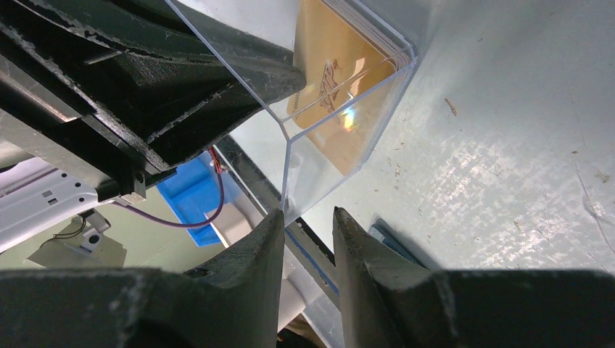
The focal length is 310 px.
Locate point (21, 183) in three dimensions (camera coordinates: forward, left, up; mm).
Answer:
(346, 323, -8)

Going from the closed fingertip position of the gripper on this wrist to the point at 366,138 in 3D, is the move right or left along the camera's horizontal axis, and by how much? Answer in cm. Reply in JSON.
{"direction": "right", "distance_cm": 2.8}

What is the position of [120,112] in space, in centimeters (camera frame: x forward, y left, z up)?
(12.0, 7.4, 2.4)

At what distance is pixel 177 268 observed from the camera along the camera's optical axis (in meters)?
1.667

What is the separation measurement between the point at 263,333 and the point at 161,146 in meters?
0.104

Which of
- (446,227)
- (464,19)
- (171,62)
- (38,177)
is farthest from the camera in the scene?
(38,177)

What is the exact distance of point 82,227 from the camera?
847mm

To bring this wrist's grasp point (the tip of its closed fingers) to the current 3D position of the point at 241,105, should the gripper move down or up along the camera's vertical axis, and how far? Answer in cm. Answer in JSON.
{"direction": "up", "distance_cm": 5.2}

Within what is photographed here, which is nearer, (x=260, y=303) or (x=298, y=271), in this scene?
(x=260, y=303)

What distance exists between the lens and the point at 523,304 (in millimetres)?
32

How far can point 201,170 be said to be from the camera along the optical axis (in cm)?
70.4

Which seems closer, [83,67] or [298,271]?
[83,67]

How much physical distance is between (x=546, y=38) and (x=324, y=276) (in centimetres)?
35.5

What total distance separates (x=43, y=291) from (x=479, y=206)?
0.142 meters

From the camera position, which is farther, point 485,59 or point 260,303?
point 485,59

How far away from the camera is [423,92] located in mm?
124

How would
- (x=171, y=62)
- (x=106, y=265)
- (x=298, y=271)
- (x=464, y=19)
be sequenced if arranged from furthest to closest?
(x=106, y=265) > (x=298, y=271) > (x=171, y=62) > (x=464, y=19)

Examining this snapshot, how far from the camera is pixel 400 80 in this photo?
125mm

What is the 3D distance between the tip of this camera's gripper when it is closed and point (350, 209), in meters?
0.093

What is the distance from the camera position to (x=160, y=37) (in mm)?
113

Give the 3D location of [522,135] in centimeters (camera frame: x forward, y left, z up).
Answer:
(10.1, -6.9, 1.3)

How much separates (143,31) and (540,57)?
126mm

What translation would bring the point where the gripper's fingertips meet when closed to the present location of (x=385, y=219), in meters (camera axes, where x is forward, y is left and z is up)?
(0.054, -0.050, -0.011)

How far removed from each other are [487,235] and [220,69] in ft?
0.450

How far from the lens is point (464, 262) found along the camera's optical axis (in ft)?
0.530

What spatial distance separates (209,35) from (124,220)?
1522 mm

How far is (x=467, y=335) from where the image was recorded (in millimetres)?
30
